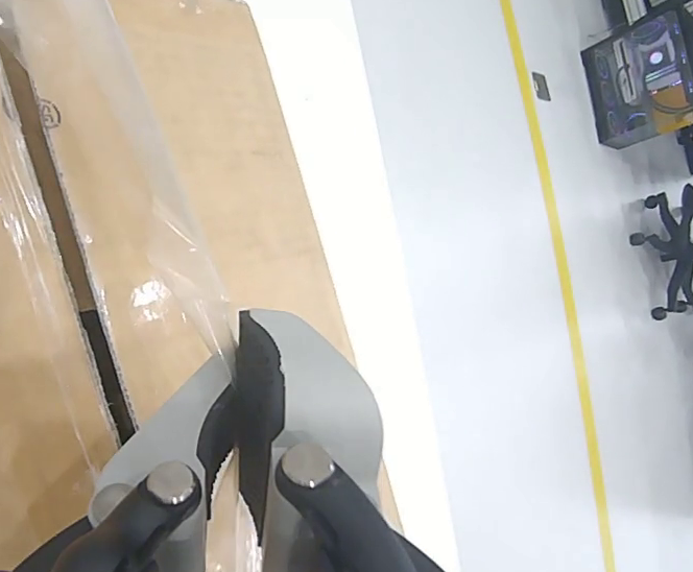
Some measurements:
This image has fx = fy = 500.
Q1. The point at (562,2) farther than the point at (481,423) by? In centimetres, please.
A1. 104.2 centimetres

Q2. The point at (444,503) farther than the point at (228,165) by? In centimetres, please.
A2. 29.4 centimetres

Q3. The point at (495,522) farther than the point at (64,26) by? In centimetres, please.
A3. 144.2 centimetres

